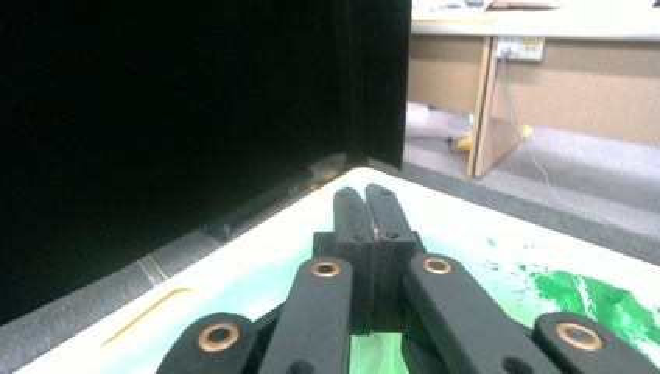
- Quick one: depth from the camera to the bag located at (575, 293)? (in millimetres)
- Around 335 mm
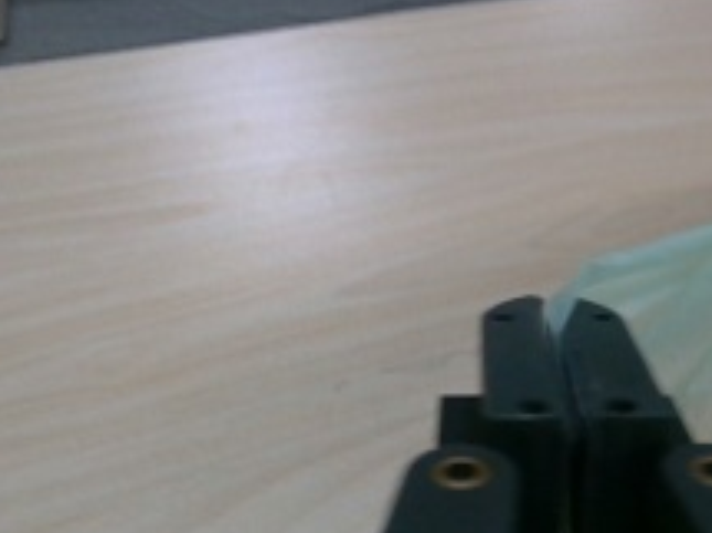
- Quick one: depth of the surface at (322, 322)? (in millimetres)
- Around 247 mm
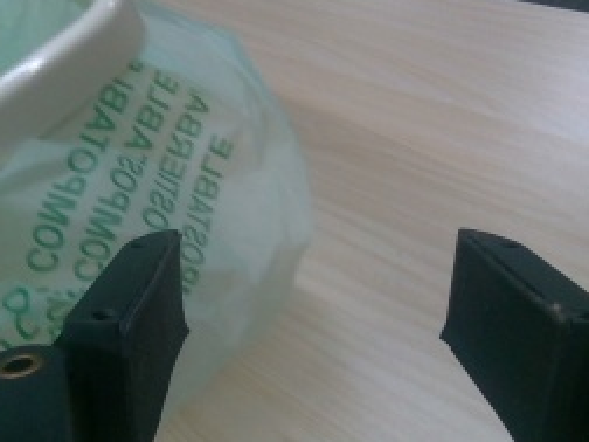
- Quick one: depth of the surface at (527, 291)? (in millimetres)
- Around 80 mm
